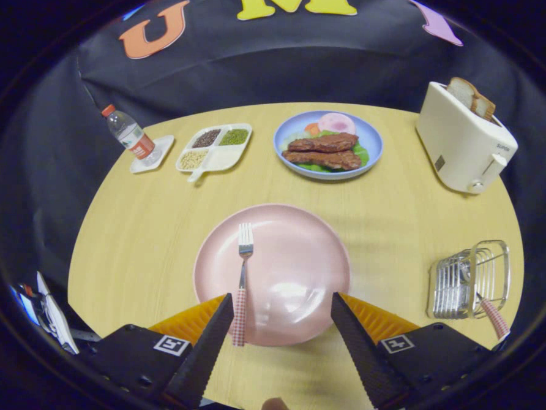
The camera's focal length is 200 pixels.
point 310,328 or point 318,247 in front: point 310,328
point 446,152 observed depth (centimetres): 23
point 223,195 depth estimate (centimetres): 34
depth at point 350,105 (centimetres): 46
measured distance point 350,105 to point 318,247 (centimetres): 46
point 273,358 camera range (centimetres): 17
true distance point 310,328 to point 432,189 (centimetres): 33
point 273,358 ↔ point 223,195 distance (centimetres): 31
